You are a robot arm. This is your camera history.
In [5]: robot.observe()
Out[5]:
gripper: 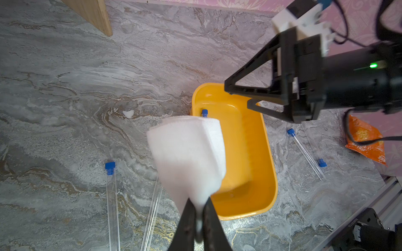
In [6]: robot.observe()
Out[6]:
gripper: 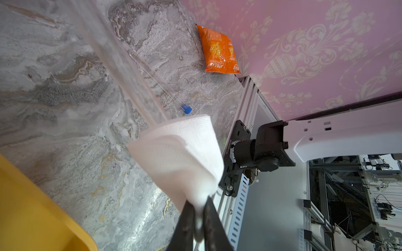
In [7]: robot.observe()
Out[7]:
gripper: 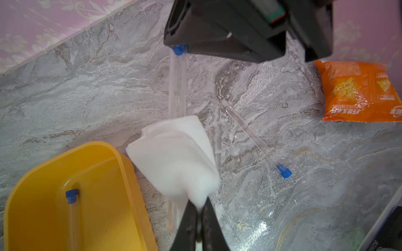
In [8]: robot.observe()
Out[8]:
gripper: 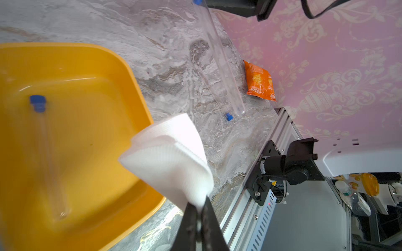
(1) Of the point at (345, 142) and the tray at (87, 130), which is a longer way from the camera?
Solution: point at (345, 142)
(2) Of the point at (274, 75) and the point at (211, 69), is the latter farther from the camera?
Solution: No
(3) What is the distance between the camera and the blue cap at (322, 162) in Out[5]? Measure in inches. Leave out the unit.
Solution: 16.0
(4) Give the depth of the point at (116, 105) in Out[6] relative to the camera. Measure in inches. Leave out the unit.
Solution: 9.3
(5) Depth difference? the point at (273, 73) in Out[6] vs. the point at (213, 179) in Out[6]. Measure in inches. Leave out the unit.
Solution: 17.0
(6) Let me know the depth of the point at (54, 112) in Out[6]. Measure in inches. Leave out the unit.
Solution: 7.4
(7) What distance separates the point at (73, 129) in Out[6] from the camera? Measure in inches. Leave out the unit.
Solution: 7.8
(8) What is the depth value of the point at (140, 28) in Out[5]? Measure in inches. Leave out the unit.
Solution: 14.8
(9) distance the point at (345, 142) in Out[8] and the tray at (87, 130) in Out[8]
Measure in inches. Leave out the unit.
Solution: 18.3
